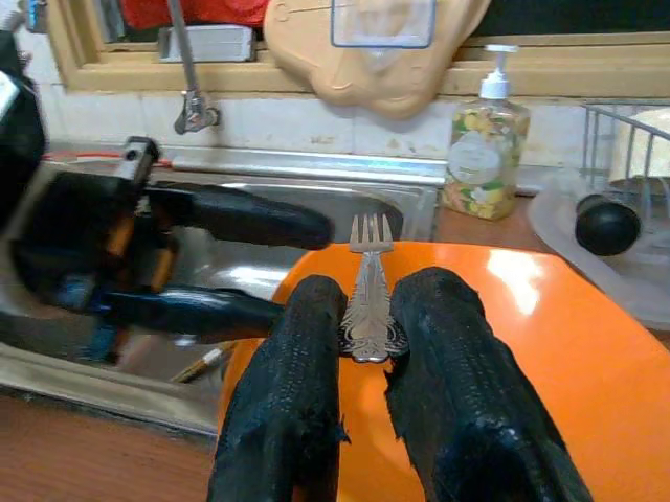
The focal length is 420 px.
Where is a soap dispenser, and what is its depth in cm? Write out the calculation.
Pixel: (489, 131)
Edge pixels: (473, 215), (506, 45)
Span in the image = √((506 − 473)² + (215 − 45)²) = 173 px
Actual span ≈ 17.6 cm
Depth = focal length × actual span ÷ span in the image = 420 × 17.6 ÷ 173 = 42.7 cm
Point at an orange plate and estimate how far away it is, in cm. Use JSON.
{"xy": [608, 373], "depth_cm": 19.7}
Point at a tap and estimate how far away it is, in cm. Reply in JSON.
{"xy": [196, 115], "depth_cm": 63.0}
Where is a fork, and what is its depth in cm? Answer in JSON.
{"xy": [371, 339], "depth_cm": 9.1}
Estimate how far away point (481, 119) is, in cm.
44.9
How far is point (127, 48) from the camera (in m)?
0.737
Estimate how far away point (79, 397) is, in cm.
24.8
